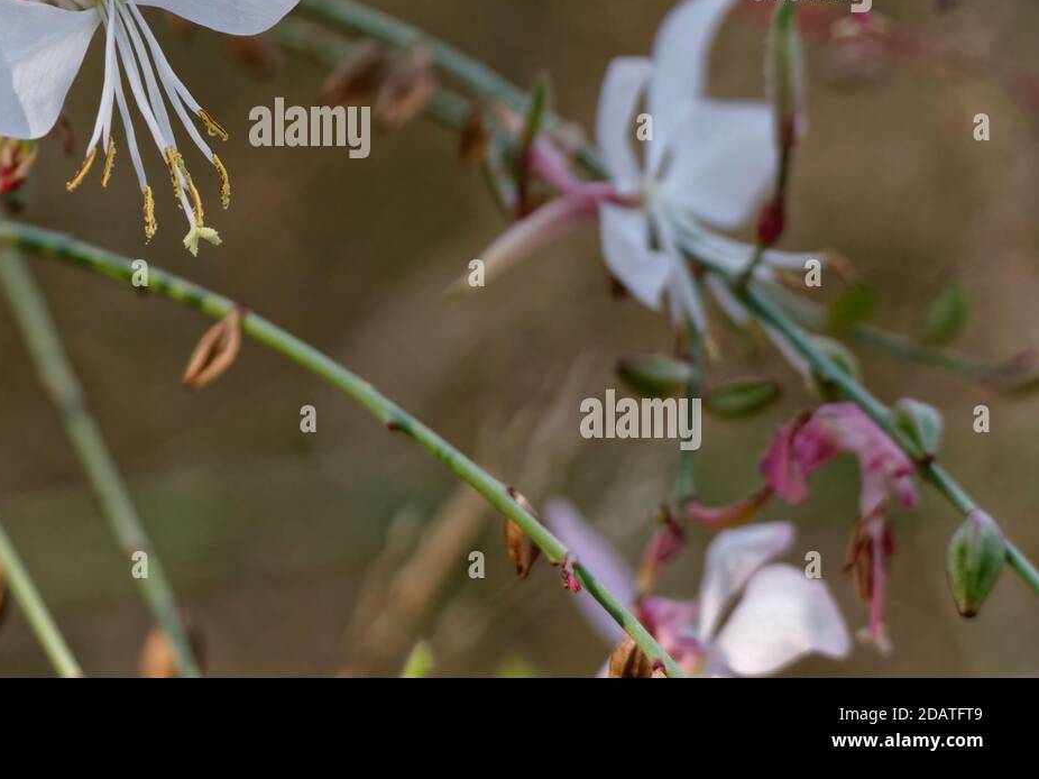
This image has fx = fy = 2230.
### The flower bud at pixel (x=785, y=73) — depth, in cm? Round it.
16 cm.

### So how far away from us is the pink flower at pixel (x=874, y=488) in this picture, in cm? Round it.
16 cm.

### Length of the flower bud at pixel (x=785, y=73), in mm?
10 mm.

